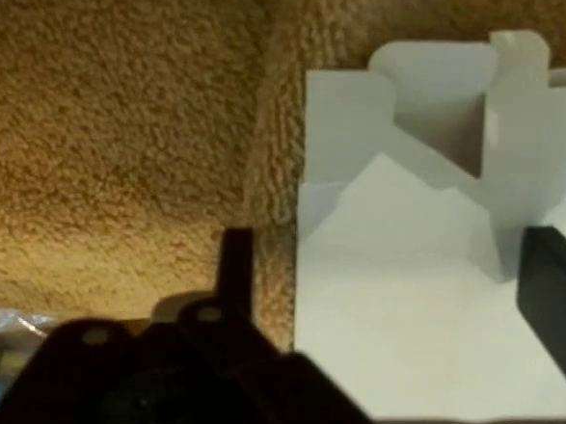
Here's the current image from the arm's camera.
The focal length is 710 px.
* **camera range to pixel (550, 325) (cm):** 14.9
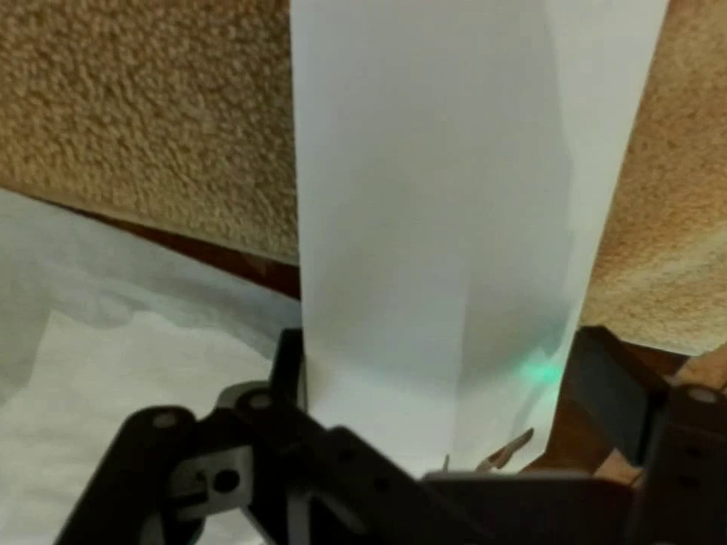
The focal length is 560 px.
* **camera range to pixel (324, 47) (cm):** 9.9
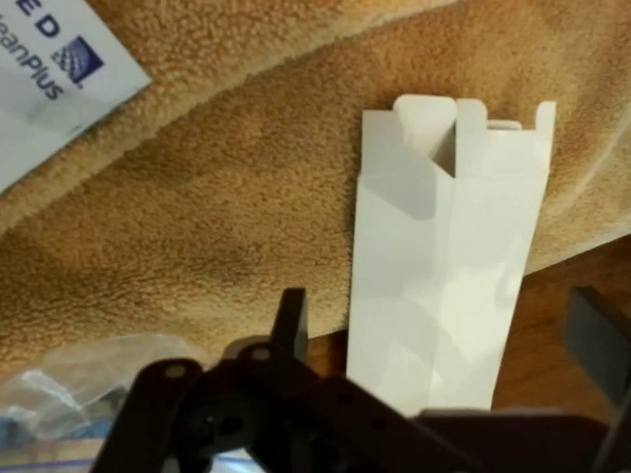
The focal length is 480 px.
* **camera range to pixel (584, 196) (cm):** 27.1
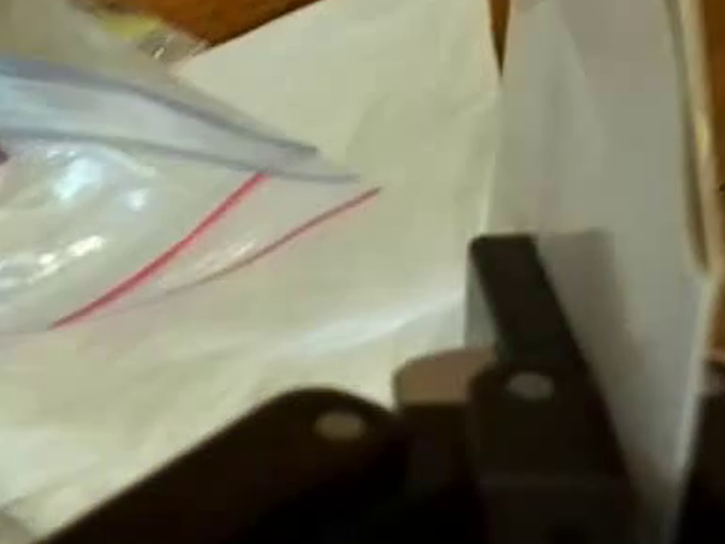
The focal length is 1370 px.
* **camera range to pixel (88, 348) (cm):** 34.1
